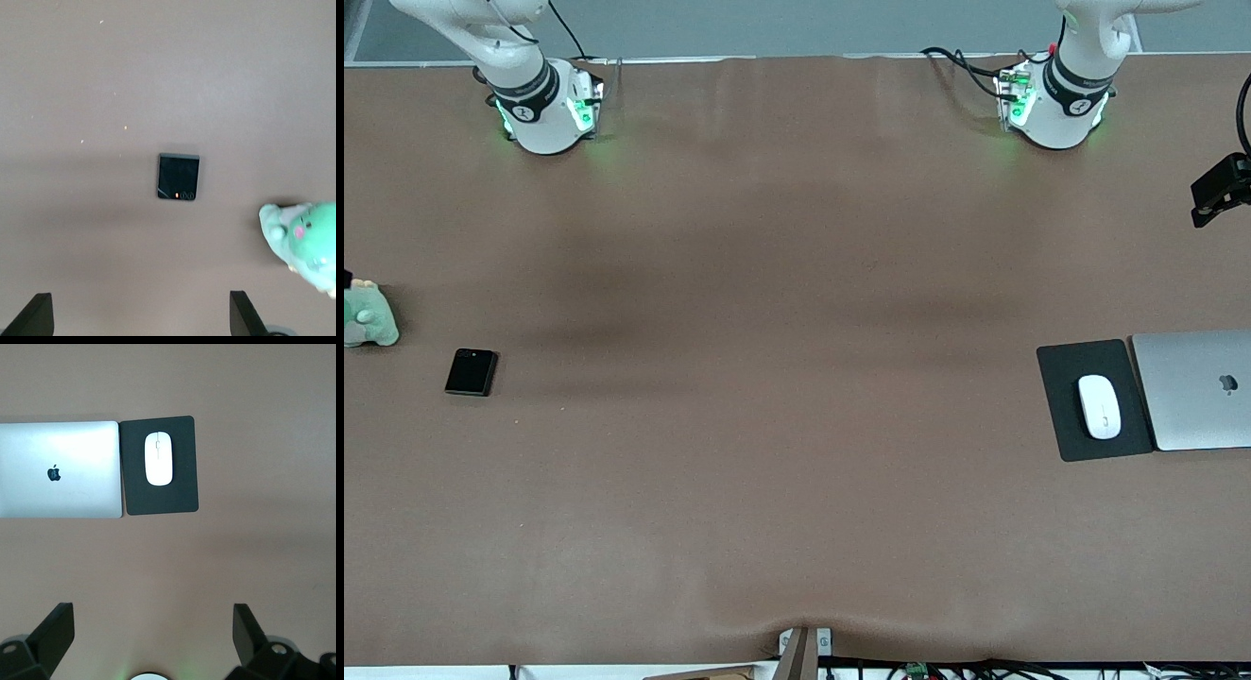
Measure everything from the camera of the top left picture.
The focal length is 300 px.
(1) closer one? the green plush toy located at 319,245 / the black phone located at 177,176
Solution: The green plush toy is the nearer one.
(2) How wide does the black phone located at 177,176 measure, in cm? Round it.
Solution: Probably around 7 centimeters.
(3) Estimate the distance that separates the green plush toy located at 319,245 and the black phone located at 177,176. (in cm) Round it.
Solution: My estimate is 25 centimeters.
